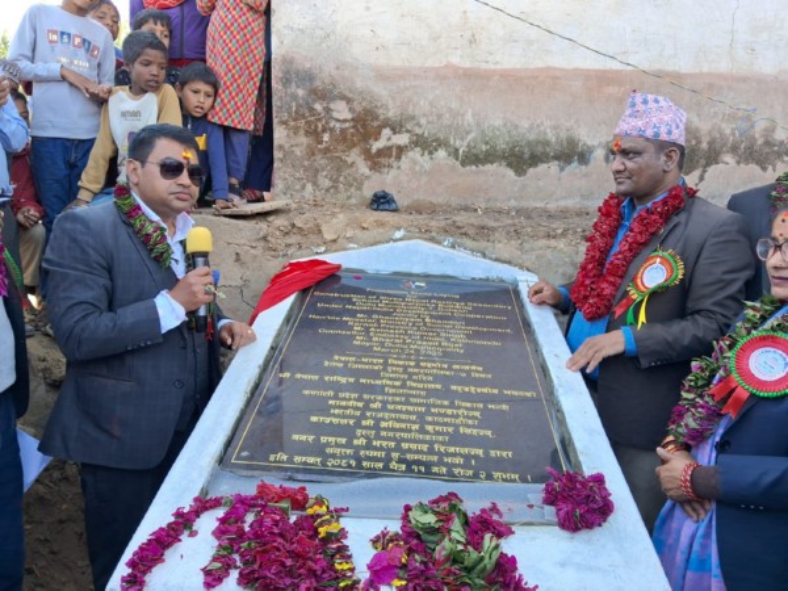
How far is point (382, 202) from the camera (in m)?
5.566
